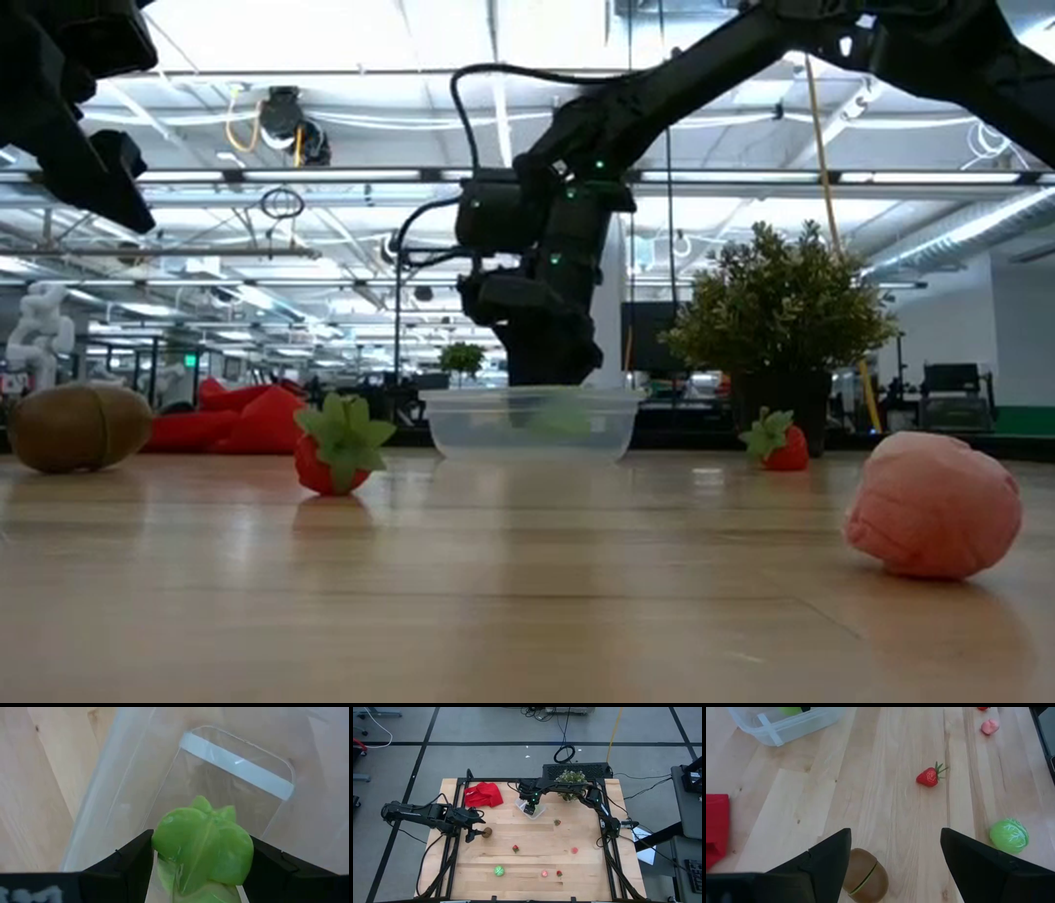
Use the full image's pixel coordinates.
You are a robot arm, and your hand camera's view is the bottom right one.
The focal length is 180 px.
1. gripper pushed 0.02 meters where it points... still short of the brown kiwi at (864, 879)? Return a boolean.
True
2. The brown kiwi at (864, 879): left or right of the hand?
Left
